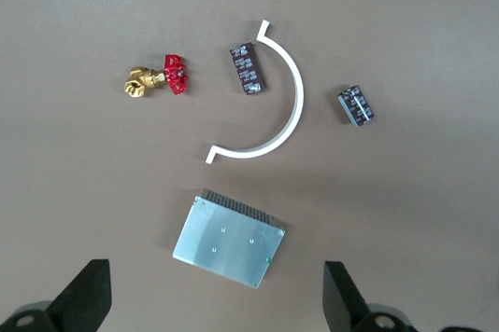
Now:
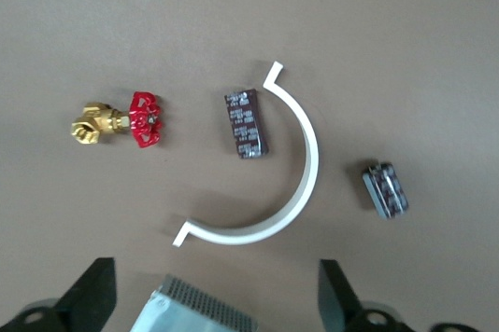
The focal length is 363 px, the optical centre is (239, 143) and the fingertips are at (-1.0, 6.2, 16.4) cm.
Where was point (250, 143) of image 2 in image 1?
[252, 82]
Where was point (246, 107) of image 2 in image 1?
[246, 56]
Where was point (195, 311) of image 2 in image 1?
[227, 208]
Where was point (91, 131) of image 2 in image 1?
[138, 87]
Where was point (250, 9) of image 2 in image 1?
out of view
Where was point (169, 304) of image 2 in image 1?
[208, 204]
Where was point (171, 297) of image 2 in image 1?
[209, 200]
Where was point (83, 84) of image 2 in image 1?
[126, 55]
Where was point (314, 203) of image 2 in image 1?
[304, 123]
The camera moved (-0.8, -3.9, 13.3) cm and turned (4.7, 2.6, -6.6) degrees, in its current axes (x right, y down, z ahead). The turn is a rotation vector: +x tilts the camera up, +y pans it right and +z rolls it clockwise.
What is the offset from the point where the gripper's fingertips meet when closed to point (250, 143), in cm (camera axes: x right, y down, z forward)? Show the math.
Same point in image 1: (252, 82)
Lens distortion: small
With the camera's turn undone = (252, 82) rotated by (-4.7, -2.6, 6.6) degrees = (241, 113)
Parallax in y = 113 − 143 = -30 px
Pixels from centre = 113 − 143 = -30 px
Depth = (focal length × move down − pixels from centre × move ahead) ÷ parallax = (363 × (-3.9) − (-30) × 13.3) ÷ (-30) = (-1415.7 − (-399)) ÷ (-30) = -1016.7 ÷ (-30) = 33.9 cm
Right of the camera = (x − centre x) × depth ÷ focal length = (250 − 239) × 33.9 ÷ 363 = 1.0 cm
Down from the camera = (y − centre y) × depth ÷ focal length = (143 − 143) × 33.9 ÷ 363 = 0.0 cm
Offset = (right, down, depth) − fingertips = (1.0, 0.0, 33.9) − (-1.0, 6.2, 16.4) = (2.0, -6.2, 17.5) cm
If I closed now, would that point be between the fingertips? no
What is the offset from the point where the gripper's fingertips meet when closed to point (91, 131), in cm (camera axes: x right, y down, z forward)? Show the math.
Same point in image 1: (138, 87)
Lens distortion: small
With the camera's turn undone = (138, 87) rotated by (-4.7, -2.6, 6.6) degrees = (127, 104)
Parallax in x = 127 − 91 = 36 px
Pixels from centre = 127 − 239 = -112 px
Depth = (focal length × move right − pixels from centre × move ahead) ÷ parallax = (363 × (-0.8) − (-112) × 13.3) ÷ 36 = (-290.4 − (-1489.6)) ÷ 36 = 1199.2 ÷ 36 = 33.3 cm
Right of the camera ≈ -13.7 cm
Down from the camera ≈ -1.2 cm
Offset = (right, down, depth) − fingertips = (-13.7, -1.2, 33.3) − (-1.0, 6.2, 16.4) = (-12.7, -7.4, 16.9) cm
If I closed now, would that point be between the fingertips? no
